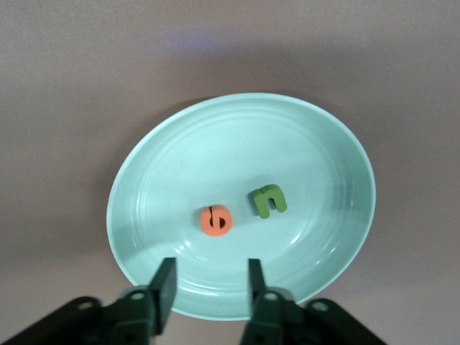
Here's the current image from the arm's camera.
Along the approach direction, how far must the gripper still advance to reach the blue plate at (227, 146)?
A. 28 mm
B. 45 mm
B
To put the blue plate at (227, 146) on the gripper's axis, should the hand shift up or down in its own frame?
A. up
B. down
A
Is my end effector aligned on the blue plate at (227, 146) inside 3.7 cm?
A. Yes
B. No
B
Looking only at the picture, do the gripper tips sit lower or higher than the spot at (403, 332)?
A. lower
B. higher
B
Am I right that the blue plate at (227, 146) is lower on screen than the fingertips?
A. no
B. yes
A
